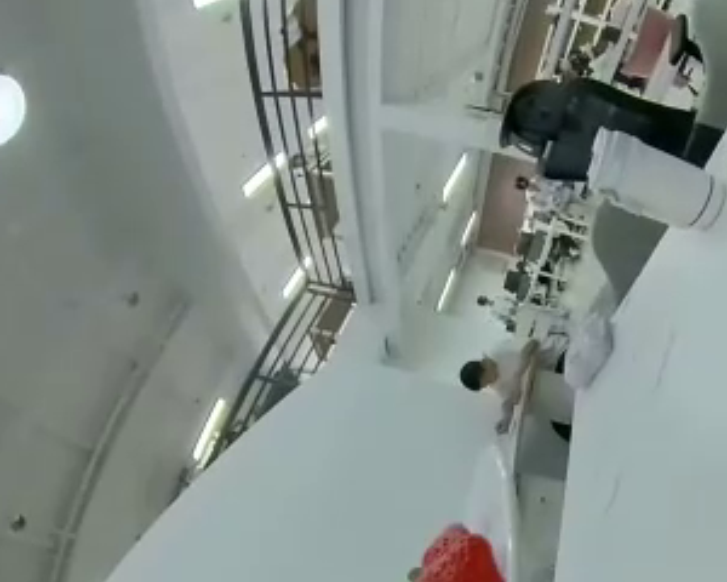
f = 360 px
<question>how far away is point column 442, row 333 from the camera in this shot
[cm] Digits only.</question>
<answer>575.2</answer>
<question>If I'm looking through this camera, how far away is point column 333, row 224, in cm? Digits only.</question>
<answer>512.6</answer>
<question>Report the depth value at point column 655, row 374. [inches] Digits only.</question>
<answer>16.3</answer>
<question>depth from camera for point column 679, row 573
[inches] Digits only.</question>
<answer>7.5</answer>
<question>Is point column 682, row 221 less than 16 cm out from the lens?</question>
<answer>Nope</answer>
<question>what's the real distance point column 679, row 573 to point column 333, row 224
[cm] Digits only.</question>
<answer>510.6</answer>
